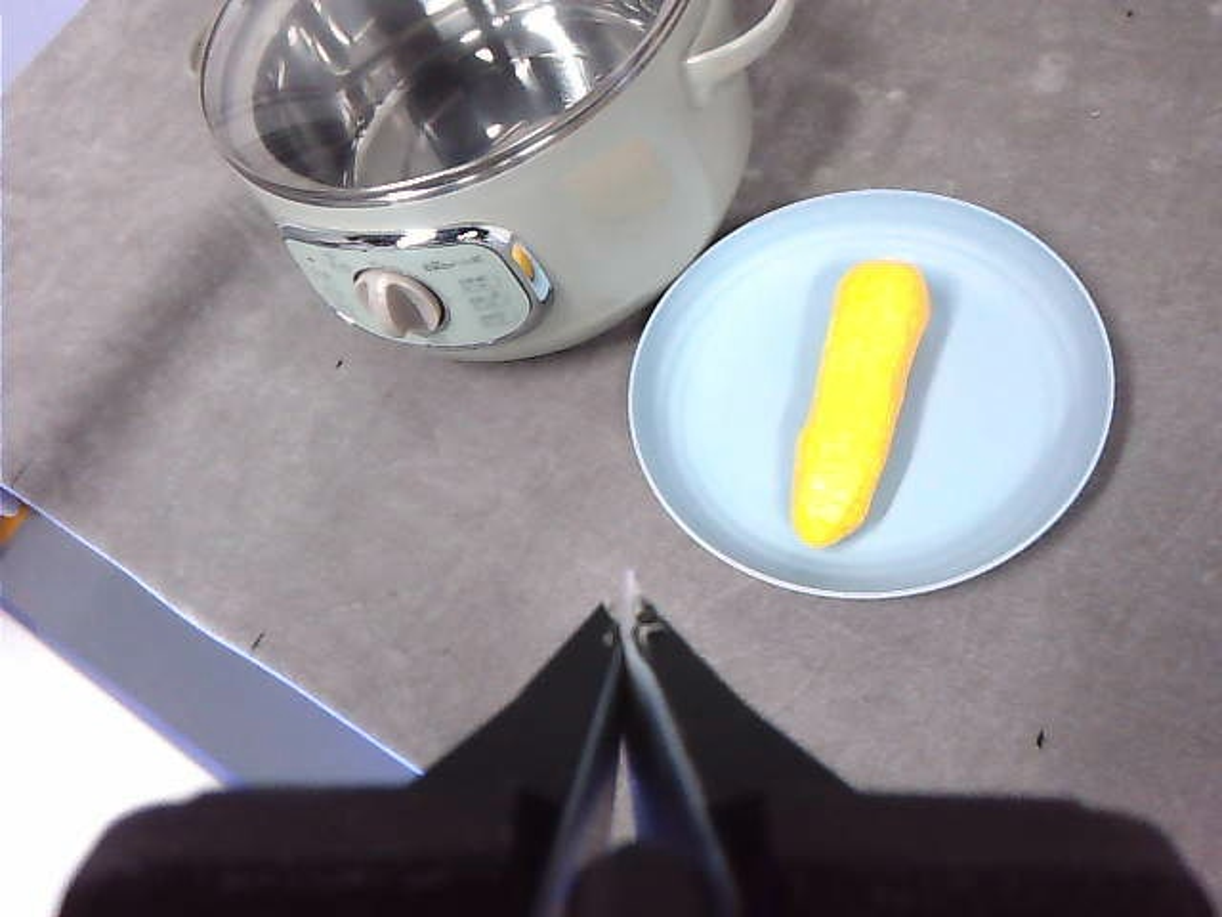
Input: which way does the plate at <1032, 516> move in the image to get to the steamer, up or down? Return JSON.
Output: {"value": "up"}
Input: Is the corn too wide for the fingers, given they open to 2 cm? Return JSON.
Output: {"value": true}
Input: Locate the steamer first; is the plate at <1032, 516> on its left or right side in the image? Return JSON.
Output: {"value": "right"}
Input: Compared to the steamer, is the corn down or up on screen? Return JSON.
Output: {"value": "down"}
